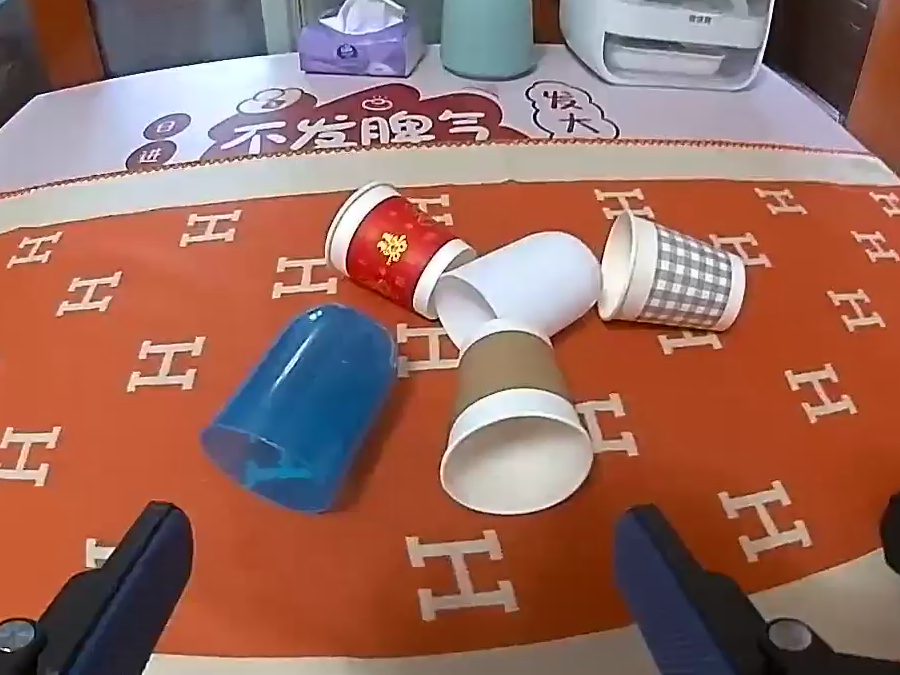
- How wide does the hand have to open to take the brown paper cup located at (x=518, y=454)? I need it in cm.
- Approximately 6.4 centimeters
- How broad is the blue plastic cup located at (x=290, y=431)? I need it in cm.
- Approximately 6.8 centimeters
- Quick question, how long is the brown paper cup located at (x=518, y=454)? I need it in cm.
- Approximately 9.5 centimeters
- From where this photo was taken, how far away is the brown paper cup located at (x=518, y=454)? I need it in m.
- Approximately 0.305 meters
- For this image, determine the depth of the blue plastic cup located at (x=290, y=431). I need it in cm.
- Approximately 28.1 centimeters
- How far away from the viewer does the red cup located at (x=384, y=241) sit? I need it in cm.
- Approximately 38.2 centimeters
